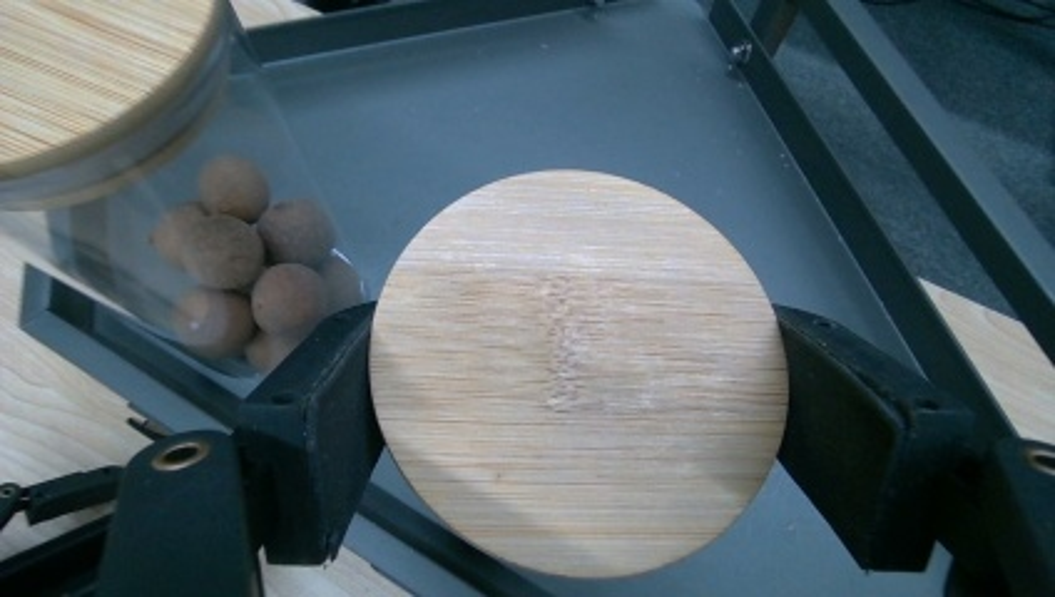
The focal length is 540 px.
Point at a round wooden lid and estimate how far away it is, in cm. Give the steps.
Position in the image: (580, 376)
Opposite edges: (371, 374), (785, 374)
Apparent span = 785 - 371 = 414 px
Physical span ~ 6.6 cm
Distance from the camera = focal length * physical span / apparent span = 540 * 6.6 / 414 = 8.6 cm
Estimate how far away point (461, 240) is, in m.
0.087
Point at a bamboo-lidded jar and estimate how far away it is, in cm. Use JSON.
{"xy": [162, 205], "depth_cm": 10.0}
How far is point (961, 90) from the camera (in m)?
1.316
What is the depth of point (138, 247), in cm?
10.5
